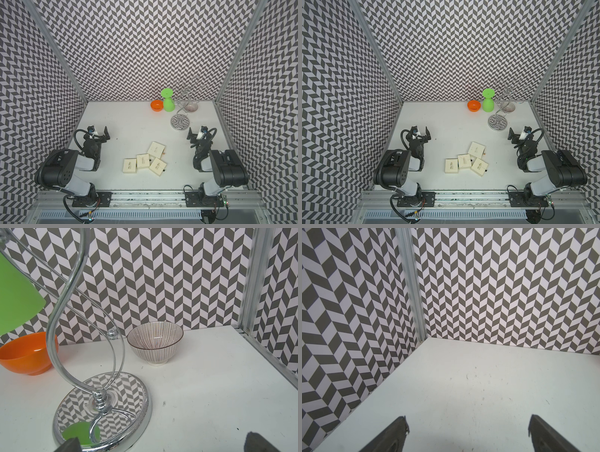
(1) Work out how far the striped bowl @ (155, 342) is from the camera's viewpoint. [cm] Tell me briefly.
Solution: Approximately 41.5 cm.
(2) L/R offset to the striped bowl @ (155, 342) from the tips (cm)? Tell me briefly.
Solution: My estimate is 2.1 cm right.
